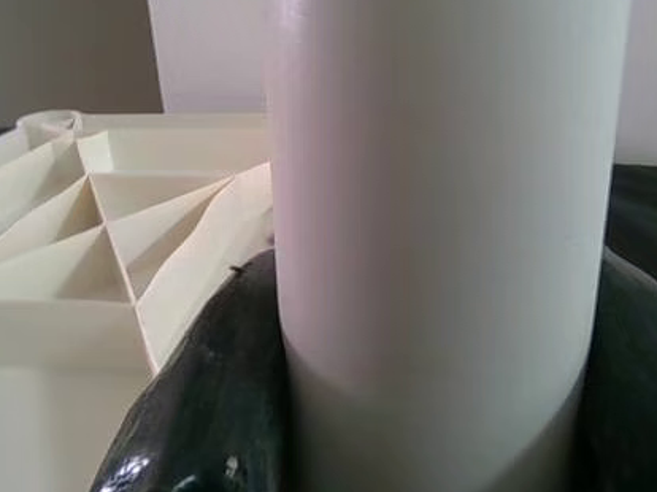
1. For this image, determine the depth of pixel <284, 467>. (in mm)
~69 mm.
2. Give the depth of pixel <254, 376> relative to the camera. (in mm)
~64 mm.
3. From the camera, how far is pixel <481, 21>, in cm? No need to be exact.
~5 cm.
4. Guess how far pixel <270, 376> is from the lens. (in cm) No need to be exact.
~7 cm.
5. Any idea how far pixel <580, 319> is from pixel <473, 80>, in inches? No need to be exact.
~1 in.
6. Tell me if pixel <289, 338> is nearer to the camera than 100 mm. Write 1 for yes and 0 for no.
1
